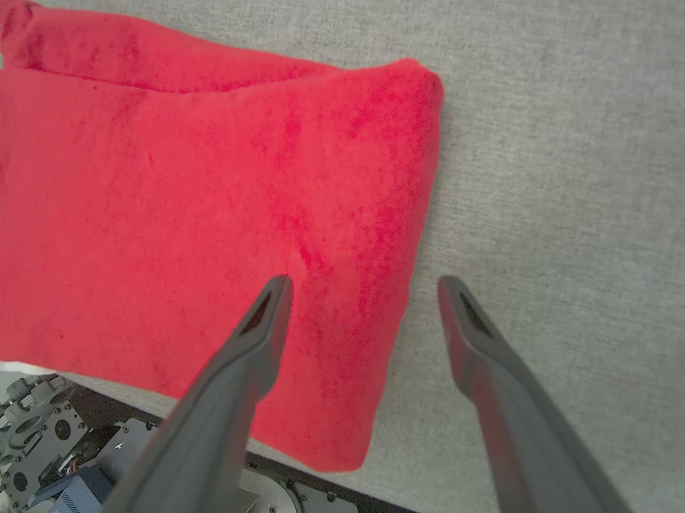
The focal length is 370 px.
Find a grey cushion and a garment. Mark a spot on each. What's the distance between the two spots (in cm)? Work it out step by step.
Grey cushion: pixel (634, 218), depth ~ 13.8 cm
Garment: pixel (174, 167), depth ~ 15.6 cm
Difference in the image plane ~ 18.4 cm
Depth difference = 15.6 - 13.8 = 1.8 cm
Distance = sqrt(difference in the image plane**2 + depth difference**2) = sqrt(18.4**2 + 1.8**2) = 18.5 cm
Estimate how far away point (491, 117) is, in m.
0.147
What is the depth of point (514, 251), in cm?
14.8
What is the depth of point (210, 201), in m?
0.155
